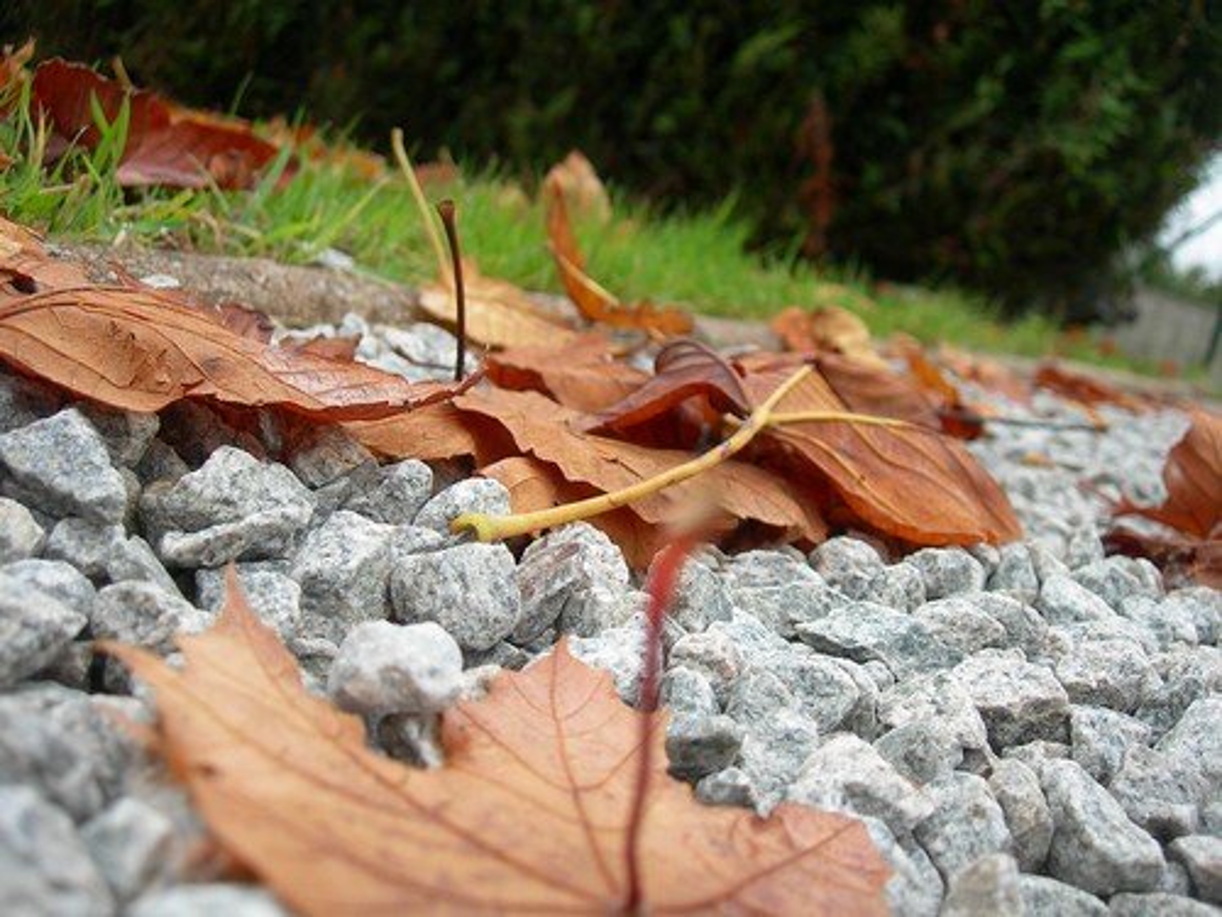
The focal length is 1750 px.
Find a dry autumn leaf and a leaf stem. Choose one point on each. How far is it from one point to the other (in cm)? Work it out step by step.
Dry autumn leaf: pixel (885, 465), depth ≈ 32.3 cm
Leaf stem: pixel (626, 492), depth ≈ 27.5 cm
Difference in the image plane ≈ 4.8 cm
Depth difference = 32.3 − 27.5 = 4.8 cm
Distance = √(difference in the image plane² + depth difference²) = √(4.8² + 4.8²) = 6.8 cm
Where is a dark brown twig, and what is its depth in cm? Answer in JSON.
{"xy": [458, 282], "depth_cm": 28.8}
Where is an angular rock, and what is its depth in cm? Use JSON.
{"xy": [228, 512], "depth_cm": 25.0}
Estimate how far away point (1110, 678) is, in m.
0.270
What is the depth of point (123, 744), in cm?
19.6
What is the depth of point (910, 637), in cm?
27.0
